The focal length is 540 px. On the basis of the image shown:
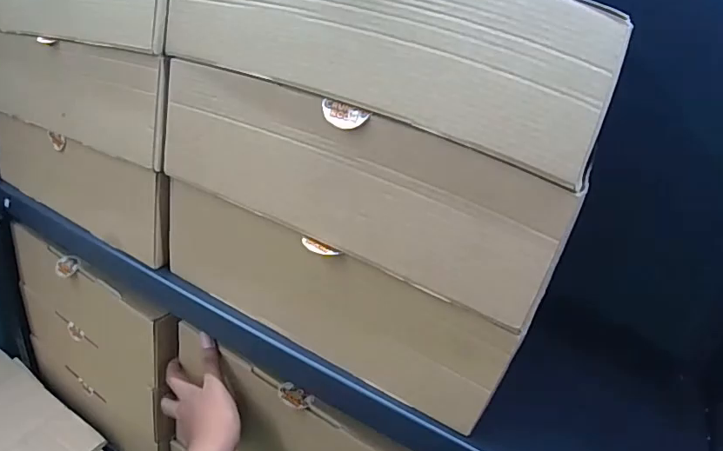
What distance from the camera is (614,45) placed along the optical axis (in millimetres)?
249

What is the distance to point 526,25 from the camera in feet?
0.874

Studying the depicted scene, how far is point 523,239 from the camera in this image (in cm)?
30.9

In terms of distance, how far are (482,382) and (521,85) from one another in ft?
0.655

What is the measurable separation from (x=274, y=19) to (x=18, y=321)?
638 millimetres

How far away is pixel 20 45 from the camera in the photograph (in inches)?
17.37

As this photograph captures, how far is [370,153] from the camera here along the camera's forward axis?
0.337 metres

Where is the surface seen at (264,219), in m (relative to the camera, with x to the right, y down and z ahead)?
(-0.072, -0.005, 0.393)

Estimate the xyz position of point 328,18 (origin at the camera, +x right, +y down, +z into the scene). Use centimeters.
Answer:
(-1.7, -12.9, 31.5)

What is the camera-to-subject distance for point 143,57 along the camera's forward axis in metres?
0.379

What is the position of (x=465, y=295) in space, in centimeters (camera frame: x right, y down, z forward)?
(6.8, 4.4, 33.9)

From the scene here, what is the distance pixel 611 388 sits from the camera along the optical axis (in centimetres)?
45.9

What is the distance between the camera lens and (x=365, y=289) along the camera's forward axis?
0.376 m

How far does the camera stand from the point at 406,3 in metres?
0.291
